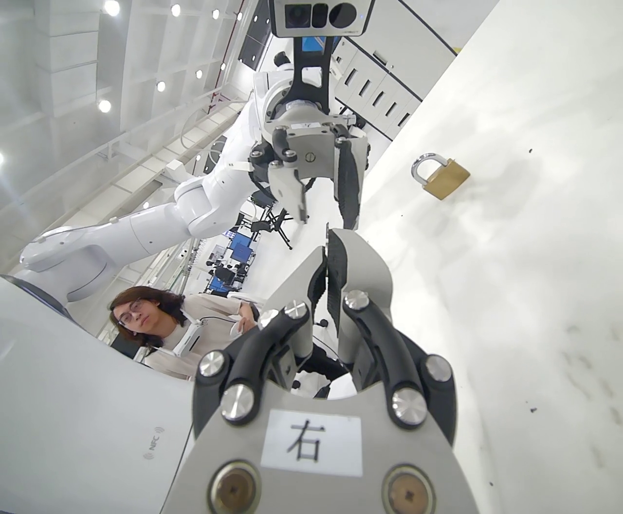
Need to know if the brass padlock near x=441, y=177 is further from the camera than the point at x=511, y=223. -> Yes.
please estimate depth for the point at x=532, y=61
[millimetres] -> 233 mm.
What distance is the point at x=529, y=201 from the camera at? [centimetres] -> 18.4 cm.
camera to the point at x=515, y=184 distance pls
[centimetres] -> 20.2 cm.
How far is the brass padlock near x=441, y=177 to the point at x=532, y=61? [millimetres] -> 158 mm.
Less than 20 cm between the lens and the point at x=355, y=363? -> Yes.
